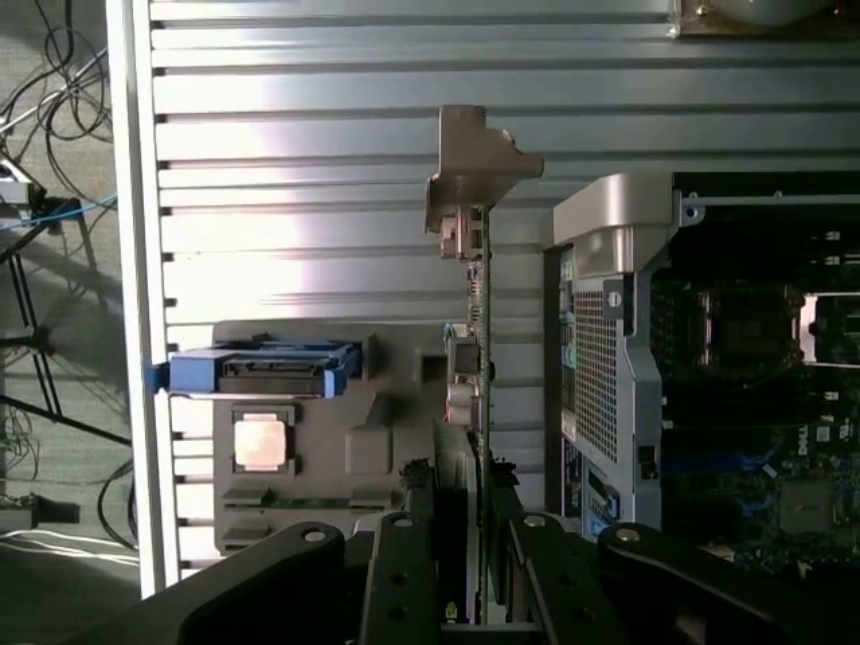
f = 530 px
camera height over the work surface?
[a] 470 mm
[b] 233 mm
a
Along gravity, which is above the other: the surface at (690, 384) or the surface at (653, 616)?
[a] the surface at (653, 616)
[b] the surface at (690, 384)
a
